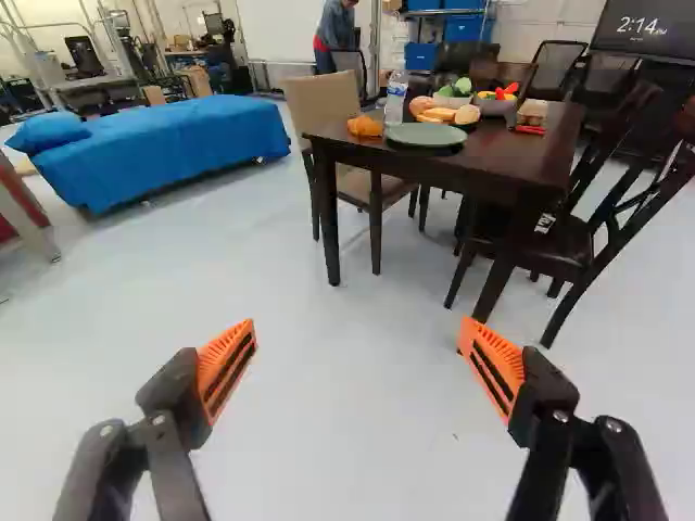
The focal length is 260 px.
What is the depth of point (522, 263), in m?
0.88
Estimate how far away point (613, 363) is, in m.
1.05
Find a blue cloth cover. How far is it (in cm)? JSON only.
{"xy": [141, 151], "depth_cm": 178.1}
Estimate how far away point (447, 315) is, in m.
1.25
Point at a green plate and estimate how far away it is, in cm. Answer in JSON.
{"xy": [416, 135], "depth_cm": 83.6}
